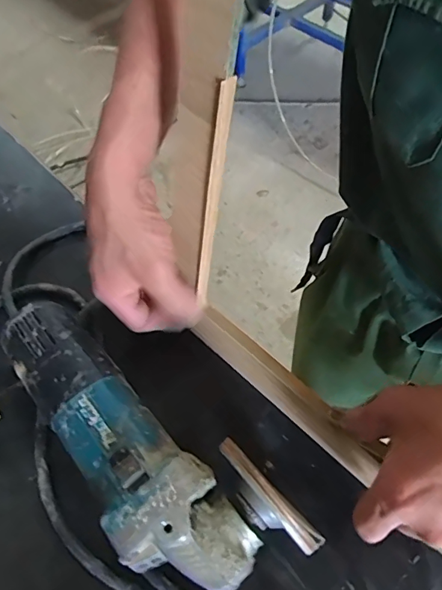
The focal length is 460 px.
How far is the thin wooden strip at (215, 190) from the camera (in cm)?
33.4
